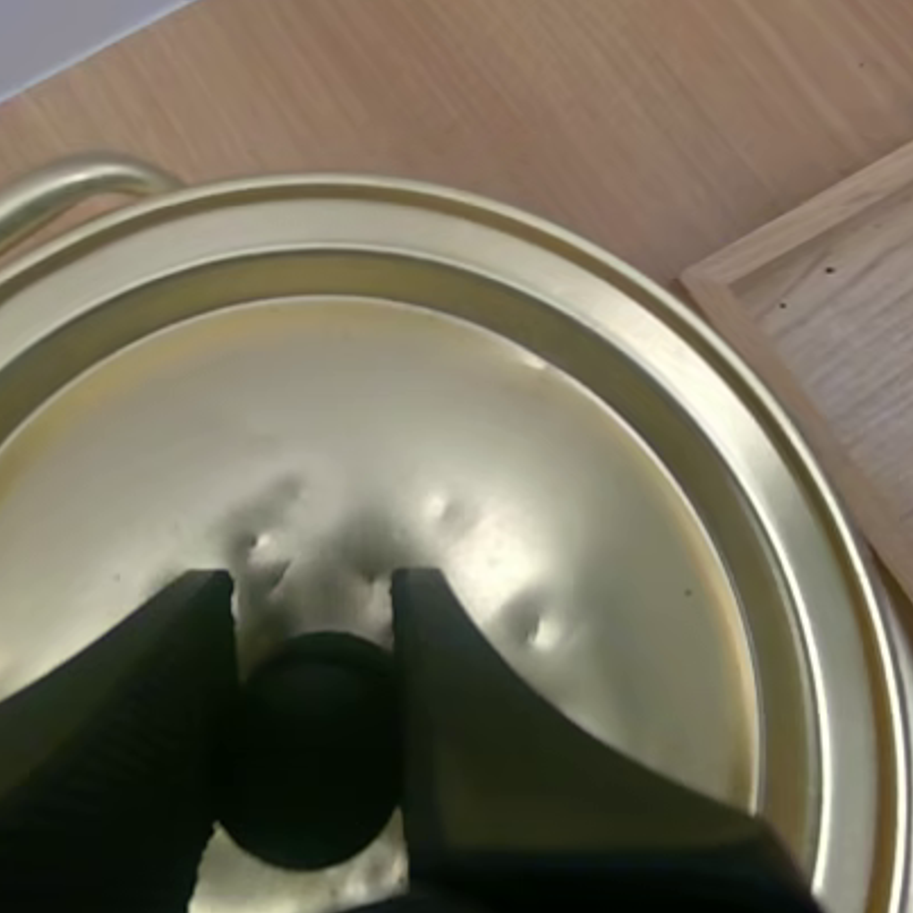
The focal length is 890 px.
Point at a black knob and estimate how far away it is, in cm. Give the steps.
Location: (313, 755)
Edges: (311, 633), (311, 871)
Size in the image = 871 - 633 = 238 px
Physical size ≈ 2.9 cm
Distance = focal length · physical size / size in the image = 890 · 2.9 / 238 = 10.8 cm
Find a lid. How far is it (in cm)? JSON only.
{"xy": [345, 411], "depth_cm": 14.3}
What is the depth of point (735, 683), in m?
0.14
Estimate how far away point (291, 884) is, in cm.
12.1
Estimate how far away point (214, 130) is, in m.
0.24
